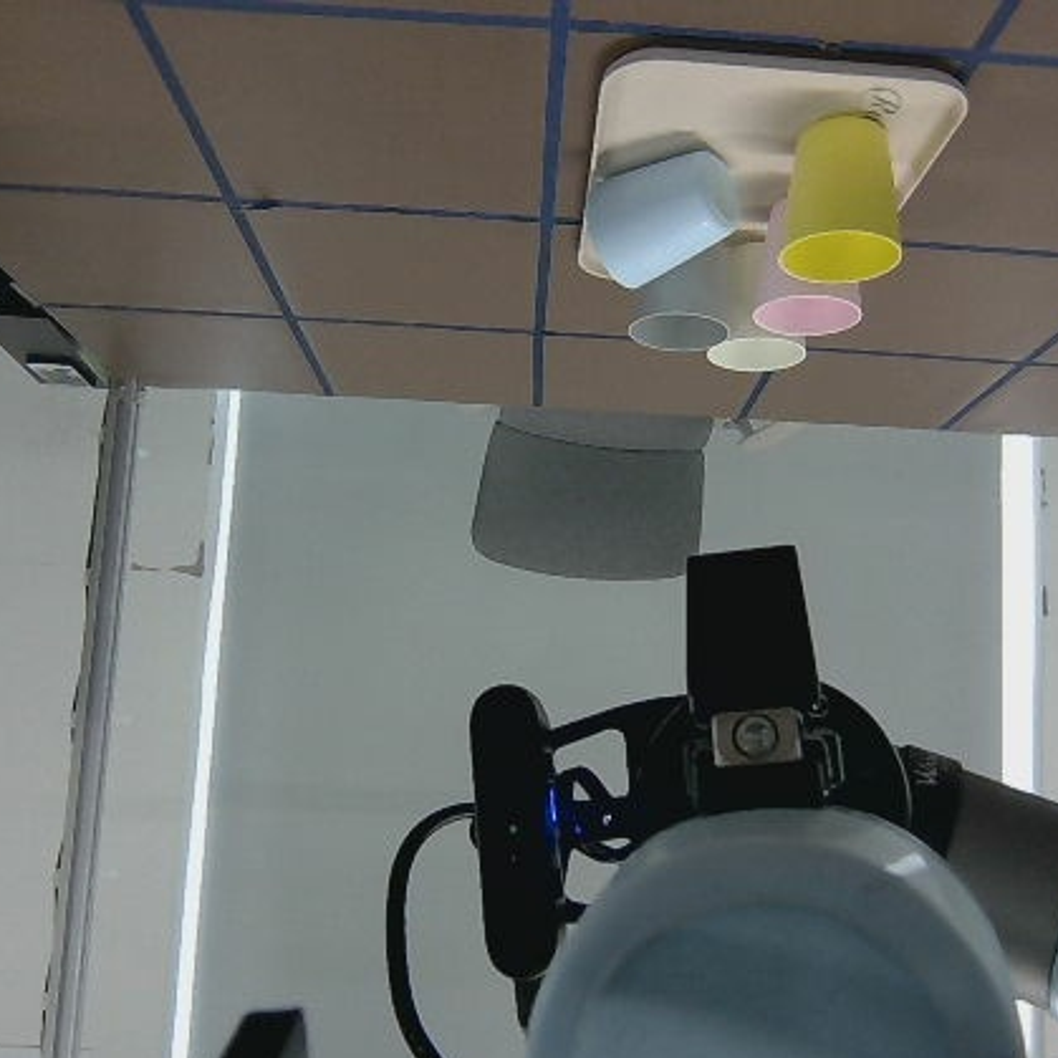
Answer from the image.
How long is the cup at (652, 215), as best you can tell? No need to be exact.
10 cm
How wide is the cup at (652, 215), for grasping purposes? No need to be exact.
7 cm
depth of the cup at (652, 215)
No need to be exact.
78 cm
